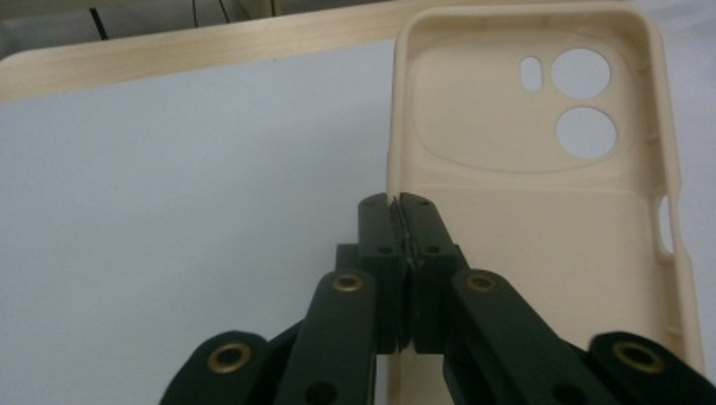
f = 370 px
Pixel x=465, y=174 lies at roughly 4.2 inches from the camera.
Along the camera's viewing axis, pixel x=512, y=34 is 4.3 inches out.
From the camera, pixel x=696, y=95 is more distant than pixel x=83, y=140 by 3.0 inches.
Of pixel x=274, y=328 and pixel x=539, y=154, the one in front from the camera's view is pixel x=539, y=154.
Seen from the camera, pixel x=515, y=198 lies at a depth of 4.1 inches.
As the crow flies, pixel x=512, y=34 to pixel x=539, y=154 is 1.5 inches.
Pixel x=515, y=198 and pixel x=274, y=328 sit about 4.4 inches from each other.
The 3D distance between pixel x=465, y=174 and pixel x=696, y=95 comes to 12.0 inches.
